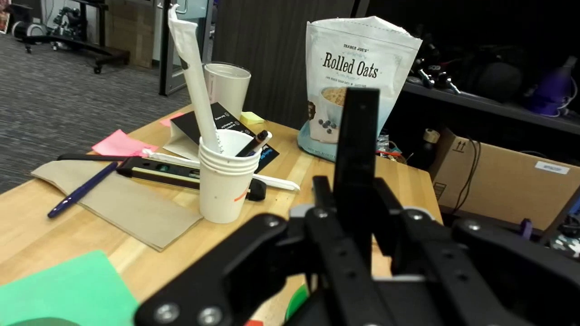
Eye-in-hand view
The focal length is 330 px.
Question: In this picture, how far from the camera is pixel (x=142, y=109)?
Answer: Around 323.0cm.

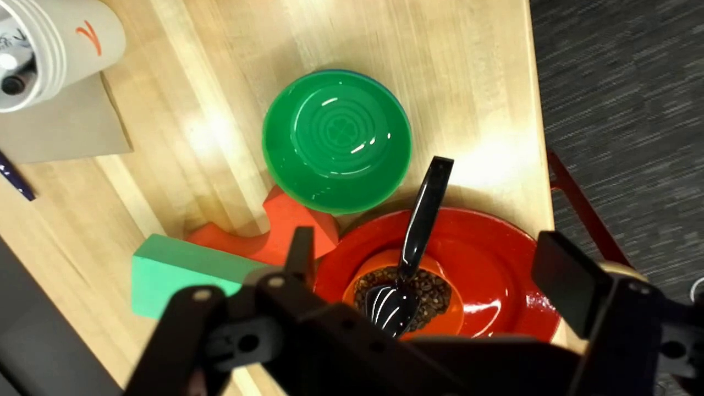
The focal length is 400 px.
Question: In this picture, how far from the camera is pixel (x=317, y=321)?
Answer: Around 8.9cm.

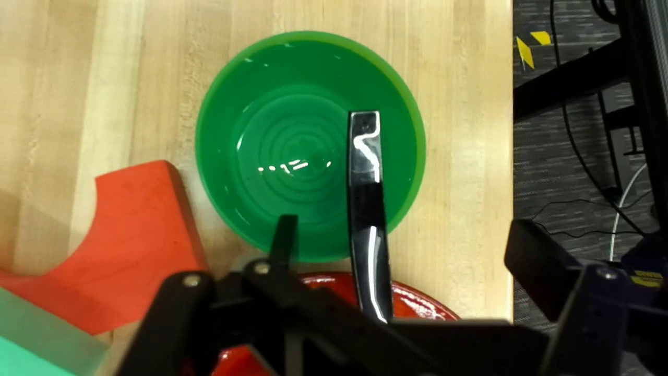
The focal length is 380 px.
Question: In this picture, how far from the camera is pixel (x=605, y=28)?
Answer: Around 160.4cm.

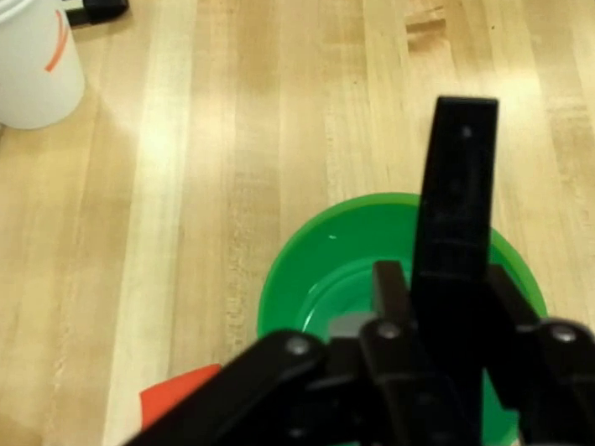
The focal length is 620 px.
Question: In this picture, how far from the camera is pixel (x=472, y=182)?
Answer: Around 15.3cm.

